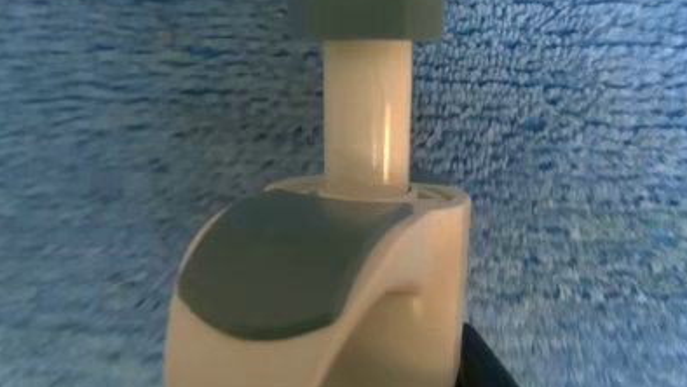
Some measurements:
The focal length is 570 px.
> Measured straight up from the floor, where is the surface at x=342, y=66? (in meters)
0.030 m
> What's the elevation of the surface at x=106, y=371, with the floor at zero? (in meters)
0.000 m
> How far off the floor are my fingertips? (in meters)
0.035 m
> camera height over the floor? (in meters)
0.112 m
